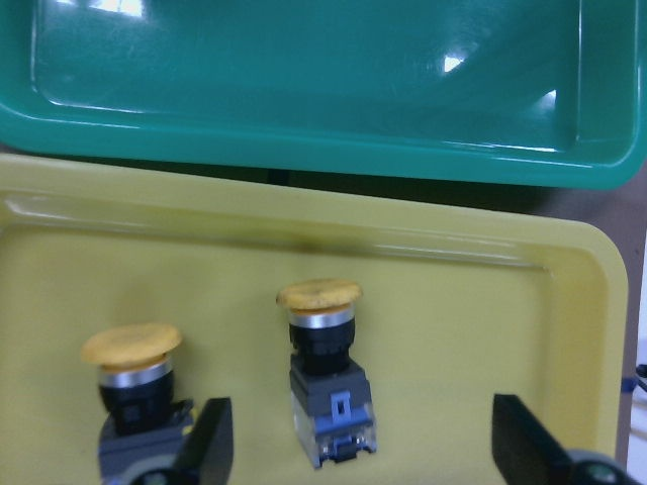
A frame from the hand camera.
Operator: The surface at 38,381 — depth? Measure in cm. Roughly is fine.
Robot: 20 cm
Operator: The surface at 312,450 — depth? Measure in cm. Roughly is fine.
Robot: 20 cm
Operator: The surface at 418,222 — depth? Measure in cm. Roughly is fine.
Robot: 21 cm
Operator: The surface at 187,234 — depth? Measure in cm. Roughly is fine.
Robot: 21 cm
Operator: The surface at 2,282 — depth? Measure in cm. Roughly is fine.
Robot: 19 cm
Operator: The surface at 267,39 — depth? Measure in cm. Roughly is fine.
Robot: 22 cm
